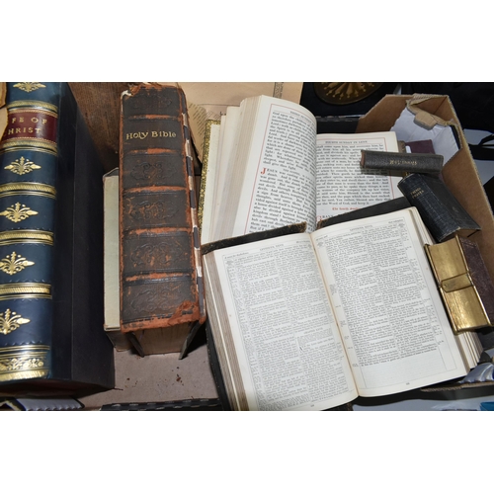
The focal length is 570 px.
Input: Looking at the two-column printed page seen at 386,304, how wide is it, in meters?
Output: That'd be about 0.126 m.
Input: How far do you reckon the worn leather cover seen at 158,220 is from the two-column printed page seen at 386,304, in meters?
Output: Roughly 0.294 m.
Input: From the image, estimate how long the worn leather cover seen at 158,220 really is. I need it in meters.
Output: Around 0.315 m, longest side.
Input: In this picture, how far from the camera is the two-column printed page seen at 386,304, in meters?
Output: 0.696 m.
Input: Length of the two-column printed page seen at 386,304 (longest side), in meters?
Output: It comes to about 0.215 m.
